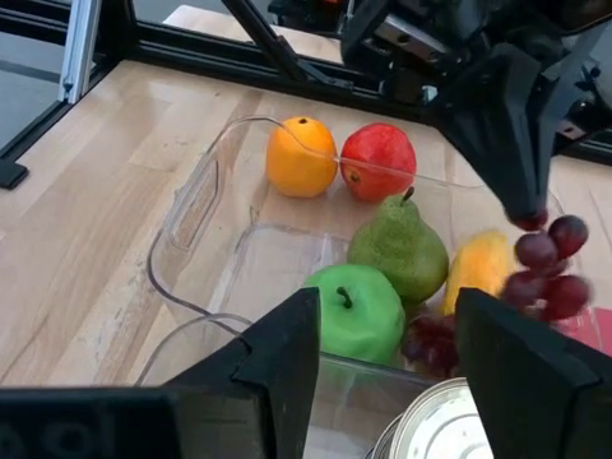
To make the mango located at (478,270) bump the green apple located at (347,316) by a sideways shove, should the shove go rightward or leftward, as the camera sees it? leftward
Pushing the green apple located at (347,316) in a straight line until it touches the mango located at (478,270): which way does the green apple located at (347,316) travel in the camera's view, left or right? right
